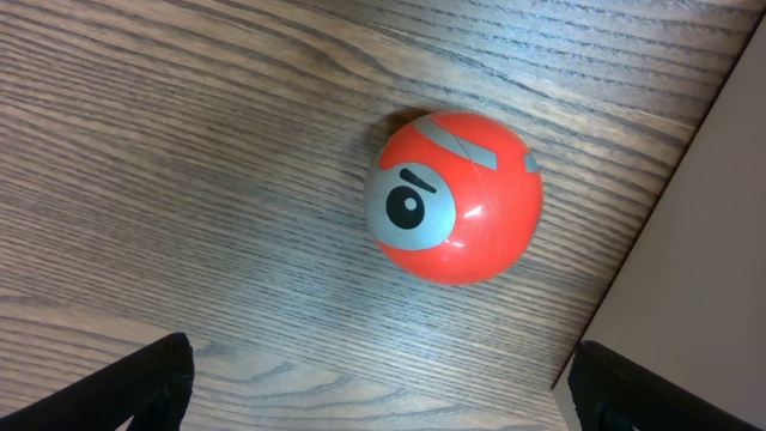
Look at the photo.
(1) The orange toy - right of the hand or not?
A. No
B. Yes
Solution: B
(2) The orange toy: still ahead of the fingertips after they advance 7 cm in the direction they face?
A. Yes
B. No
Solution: B
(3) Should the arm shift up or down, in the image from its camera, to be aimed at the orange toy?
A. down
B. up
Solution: B
